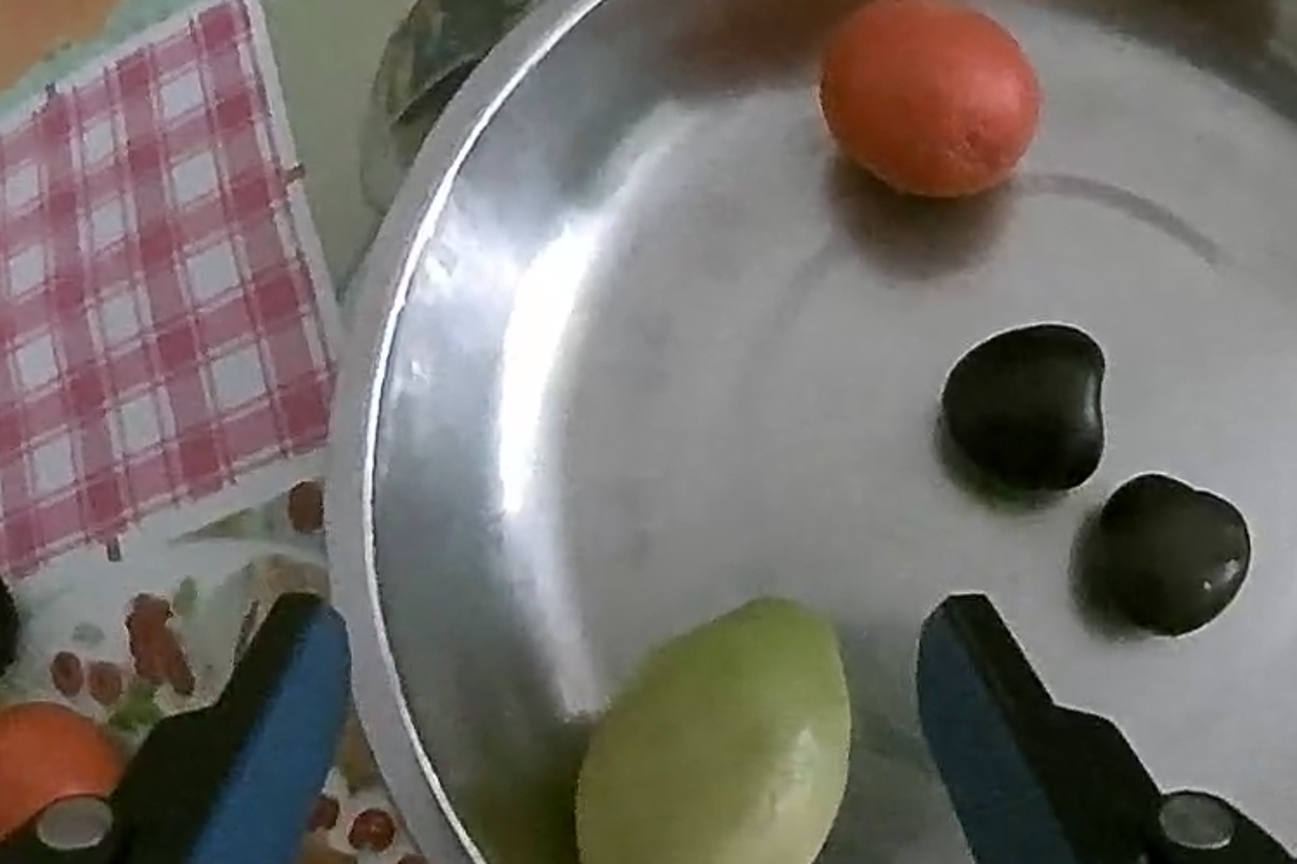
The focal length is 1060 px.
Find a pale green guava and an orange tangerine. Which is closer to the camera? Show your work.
Pale green guava: pixel (714, 771), depth ≈ 14.1 cm
Orange tangerine: pixel (930, 96), depth ≈ 17.0 cm
Comparison: 14.1 < 17.0
Closer: pale green guava
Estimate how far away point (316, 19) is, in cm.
24.1
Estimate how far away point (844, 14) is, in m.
0.202
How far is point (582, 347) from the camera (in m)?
0.198
